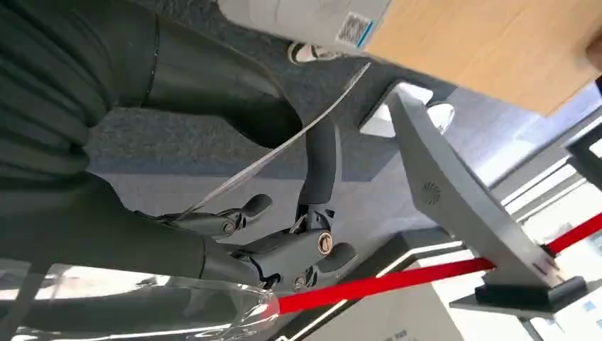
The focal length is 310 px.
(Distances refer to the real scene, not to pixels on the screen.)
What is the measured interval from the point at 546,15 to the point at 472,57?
0.286ft

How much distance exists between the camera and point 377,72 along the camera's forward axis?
4.385 feet

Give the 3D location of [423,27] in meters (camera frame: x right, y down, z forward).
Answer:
(0.116, -0.139, 0.291)

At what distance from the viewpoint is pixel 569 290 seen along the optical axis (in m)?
0.941

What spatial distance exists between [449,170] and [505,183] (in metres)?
2.324

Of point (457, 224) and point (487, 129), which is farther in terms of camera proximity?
point (487, 129)

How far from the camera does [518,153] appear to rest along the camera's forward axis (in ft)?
8.706

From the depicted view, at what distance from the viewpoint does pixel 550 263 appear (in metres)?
1.052

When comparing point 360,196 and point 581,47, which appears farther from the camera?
point 360,196

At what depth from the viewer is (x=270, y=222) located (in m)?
2.123

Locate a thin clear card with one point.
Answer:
[280, 148]

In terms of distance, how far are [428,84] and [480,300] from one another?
3.291 ft

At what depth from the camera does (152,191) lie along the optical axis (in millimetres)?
1452

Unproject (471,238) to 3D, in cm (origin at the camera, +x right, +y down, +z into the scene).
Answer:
(62.5, 24.1, 112.2)

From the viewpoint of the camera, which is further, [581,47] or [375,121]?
[375,121]

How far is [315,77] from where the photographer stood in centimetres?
124.4

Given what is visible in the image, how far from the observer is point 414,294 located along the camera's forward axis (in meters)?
2.991

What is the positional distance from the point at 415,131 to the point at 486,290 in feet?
2.192
